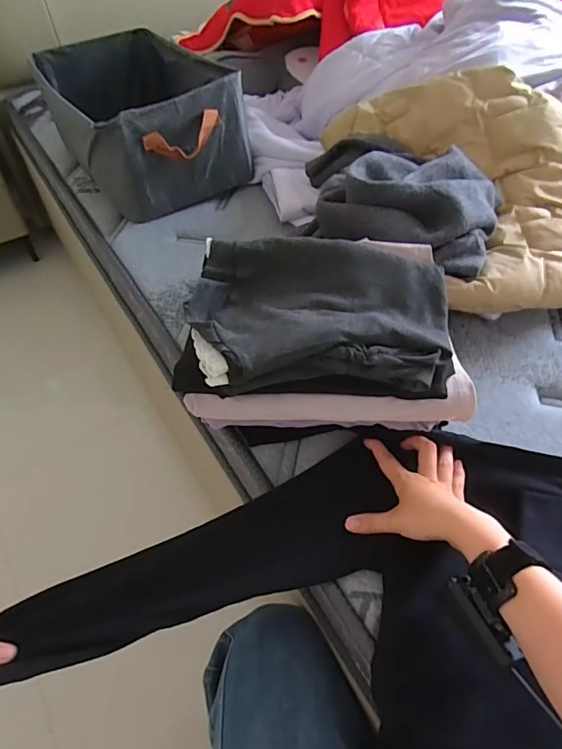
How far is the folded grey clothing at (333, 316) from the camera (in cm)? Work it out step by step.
Endpoints: (185, 316), (447, 316)
Real span ≈ 27.1 cm
Apparent span = 447 - 185 = 262 px
Focal length ≈ 470 px
Distance = focal length · real span / apparent span = 470 · 27.1 / 262 = 48.6 cm
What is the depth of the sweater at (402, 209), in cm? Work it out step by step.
Endpoints: (307, 169), (496, 226)
Real span ≈ 27.3 cm
Apparent span = √((496 - 307)² + (226 - 169)²) = 197 px
Distance = focal length · real span / apparent span = 470 · 27.3 / 197 = 65.1 cm
